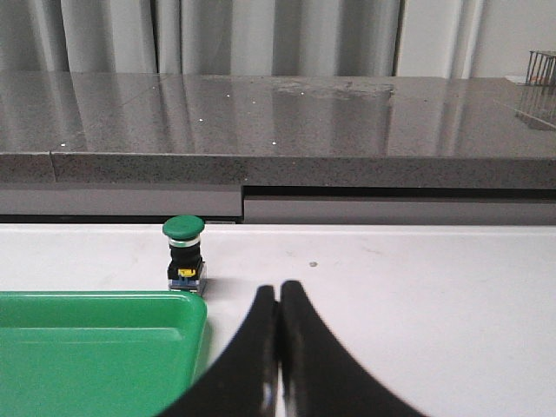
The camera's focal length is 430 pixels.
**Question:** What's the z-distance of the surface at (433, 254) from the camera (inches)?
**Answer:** 19.8 inches.

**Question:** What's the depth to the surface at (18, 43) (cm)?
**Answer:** 107.9 centimeters.

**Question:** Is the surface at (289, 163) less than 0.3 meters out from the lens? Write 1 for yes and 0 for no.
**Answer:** 0

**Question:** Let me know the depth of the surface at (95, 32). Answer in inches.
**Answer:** 41.9 inches.

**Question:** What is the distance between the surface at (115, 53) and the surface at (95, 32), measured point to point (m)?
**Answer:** 0.066 meters.

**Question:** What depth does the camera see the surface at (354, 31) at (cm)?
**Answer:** 106.2 centimeters.

